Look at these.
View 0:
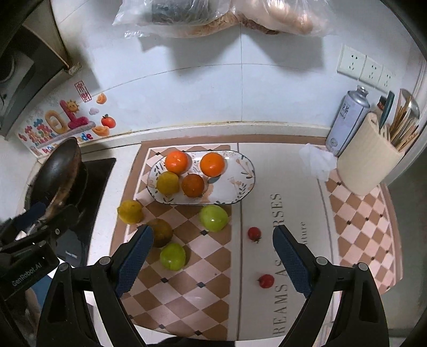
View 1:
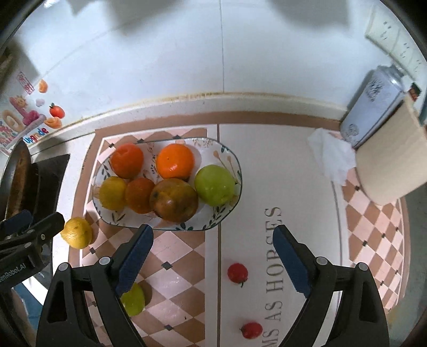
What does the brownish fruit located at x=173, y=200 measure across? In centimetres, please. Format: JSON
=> {"estimate_cm": 6.5}
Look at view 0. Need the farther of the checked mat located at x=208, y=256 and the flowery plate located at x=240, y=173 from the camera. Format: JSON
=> {"estimate": "flowery plate"}
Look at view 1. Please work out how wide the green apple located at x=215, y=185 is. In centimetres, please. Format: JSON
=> {"estimate_cm": 5.3}
